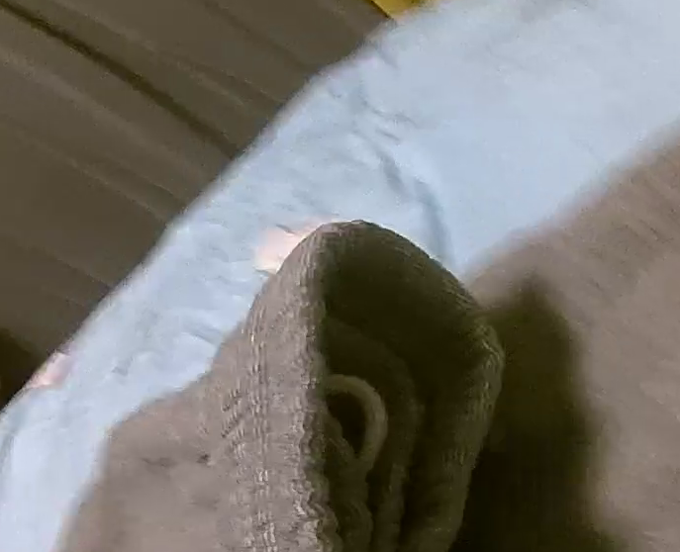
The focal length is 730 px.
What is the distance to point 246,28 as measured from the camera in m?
1.133

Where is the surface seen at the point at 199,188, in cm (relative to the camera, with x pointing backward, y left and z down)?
(-138.8, 26.5, -17.2)

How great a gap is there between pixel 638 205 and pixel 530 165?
105mm

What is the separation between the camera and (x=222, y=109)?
1256 millimetres

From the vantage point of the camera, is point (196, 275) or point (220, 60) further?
point (220, 60)

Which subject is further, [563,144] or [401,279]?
[563,144]

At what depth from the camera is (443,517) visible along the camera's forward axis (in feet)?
0.430

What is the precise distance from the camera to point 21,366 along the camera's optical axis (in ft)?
5.924

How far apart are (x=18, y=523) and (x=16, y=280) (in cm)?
116.4

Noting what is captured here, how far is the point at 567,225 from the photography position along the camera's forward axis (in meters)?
0.204

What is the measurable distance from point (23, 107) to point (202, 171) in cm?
36.3

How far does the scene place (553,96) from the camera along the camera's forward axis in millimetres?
297

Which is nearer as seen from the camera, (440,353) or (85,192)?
(440,353)

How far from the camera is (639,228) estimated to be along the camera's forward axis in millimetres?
180

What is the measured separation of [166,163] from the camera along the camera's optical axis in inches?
53.14

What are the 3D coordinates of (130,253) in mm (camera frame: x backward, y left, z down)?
(-1522, 441, -57)

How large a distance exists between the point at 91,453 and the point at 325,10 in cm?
82.4
